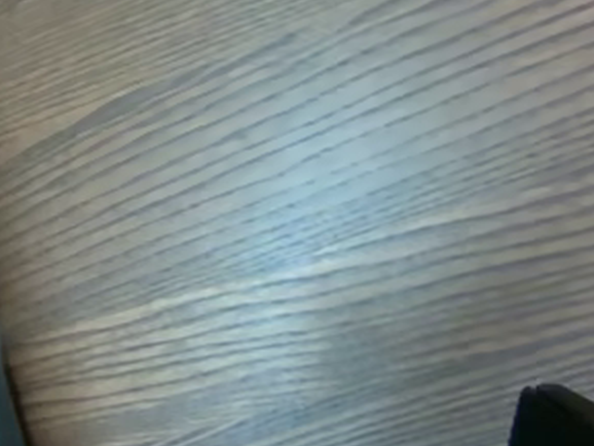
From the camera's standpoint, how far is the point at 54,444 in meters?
0.375

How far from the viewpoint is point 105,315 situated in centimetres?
37.5

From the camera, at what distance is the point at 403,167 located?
14.14 inches

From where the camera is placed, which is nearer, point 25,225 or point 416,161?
point 416,161

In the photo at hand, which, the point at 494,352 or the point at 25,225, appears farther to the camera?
the point at 25,225

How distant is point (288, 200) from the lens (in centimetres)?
36.5

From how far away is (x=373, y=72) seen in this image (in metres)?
0.363

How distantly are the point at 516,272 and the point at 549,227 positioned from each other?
2.7 centimetres

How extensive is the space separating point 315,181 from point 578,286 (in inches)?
5.40

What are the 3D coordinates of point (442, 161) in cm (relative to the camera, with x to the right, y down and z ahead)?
(7.4, -3.2, 35.7)

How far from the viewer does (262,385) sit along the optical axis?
1.192ft

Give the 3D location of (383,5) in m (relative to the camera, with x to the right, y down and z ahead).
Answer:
(0.046, -0.118, 0.363)

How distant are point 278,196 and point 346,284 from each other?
2.31 inches

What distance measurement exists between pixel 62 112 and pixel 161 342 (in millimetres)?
148

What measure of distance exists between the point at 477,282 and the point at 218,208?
0.139m

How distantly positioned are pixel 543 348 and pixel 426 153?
0.111 meters

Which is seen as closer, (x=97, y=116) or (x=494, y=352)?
(x=494, y=352)

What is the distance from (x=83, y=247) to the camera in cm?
37.7

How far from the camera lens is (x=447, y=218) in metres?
0.356

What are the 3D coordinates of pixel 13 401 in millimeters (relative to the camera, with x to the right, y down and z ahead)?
(-166, 105, 378)

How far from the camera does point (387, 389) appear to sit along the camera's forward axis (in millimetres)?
356
